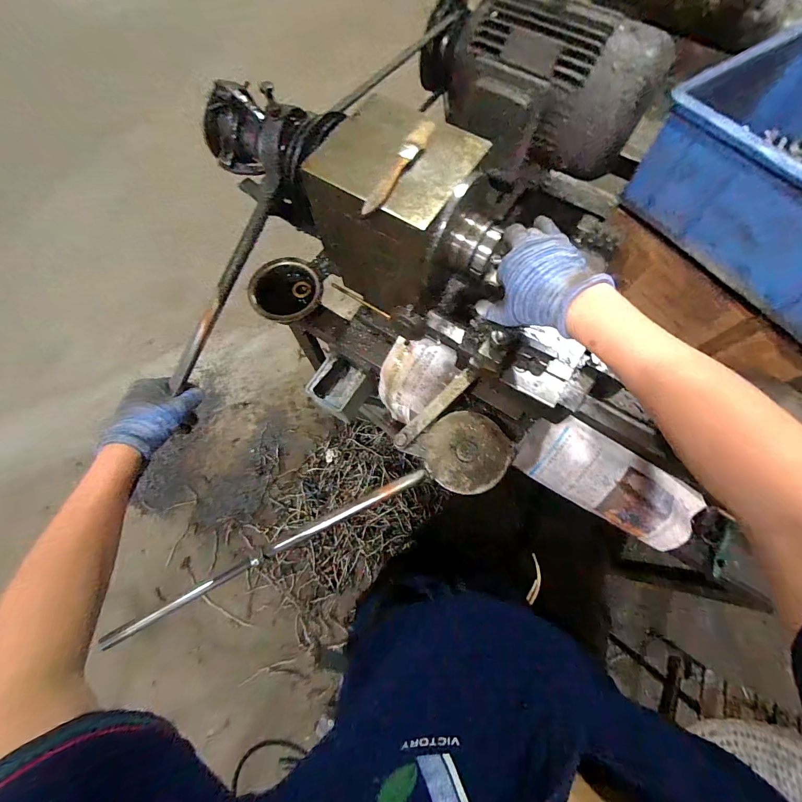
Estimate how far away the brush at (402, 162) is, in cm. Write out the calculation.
Opposite edges: (430, 120), (367, 216)
Real span parallel to the image plane ≈ 12.9 cm
Span in pixels = √((430 - 367)² + (216 - 120)²) = 115 px
Focal length ≈ 360 px
Distance from the camera = focal length · real span / span in pixels = 360 · 12.9 / 115 = 40.4 cm
